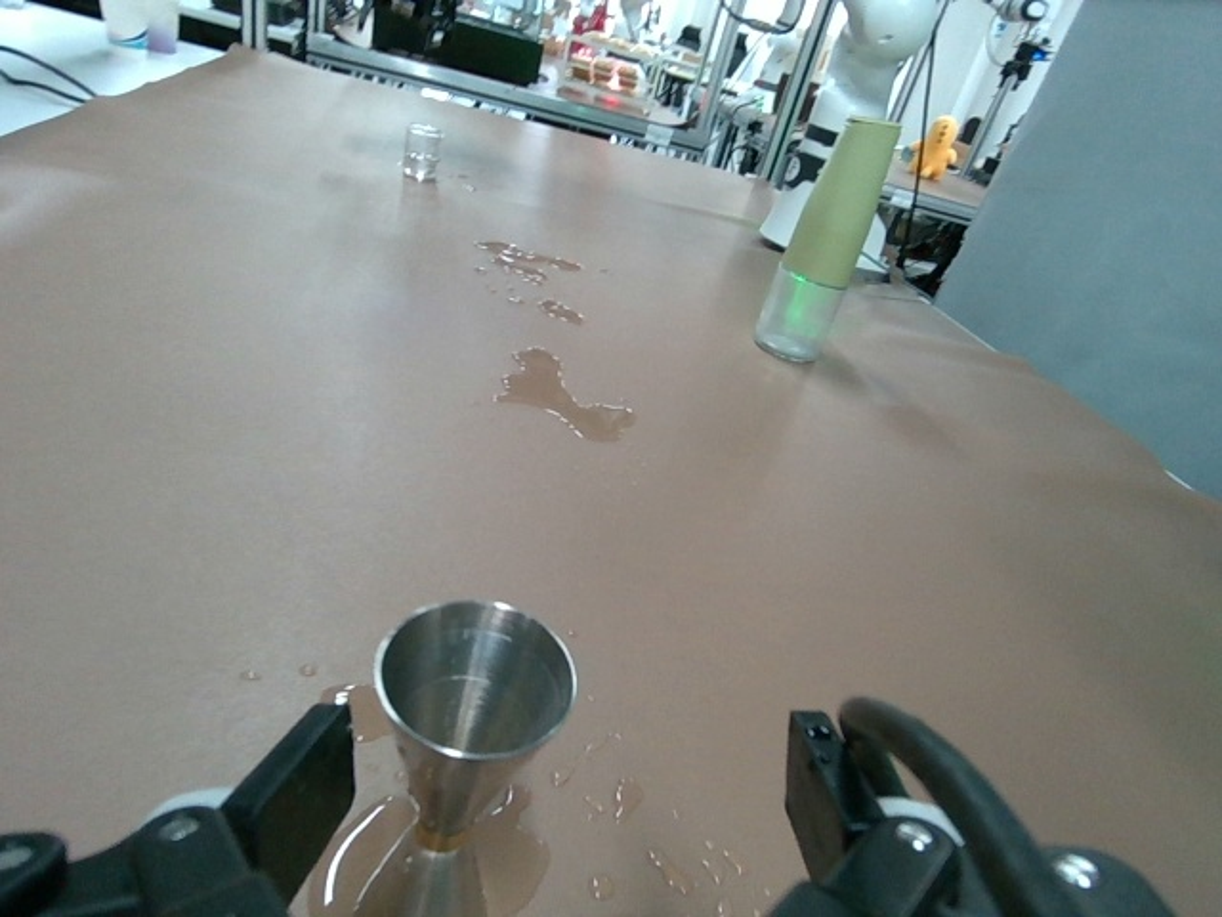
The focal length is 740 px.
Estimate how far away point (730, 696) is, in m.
0.356
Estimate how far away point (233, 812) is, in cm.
11.5
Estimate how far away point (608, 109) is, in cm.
225.4
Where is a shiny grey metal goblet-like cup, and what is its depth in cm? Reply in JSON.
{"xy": [472, 679], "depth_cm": 19.5}
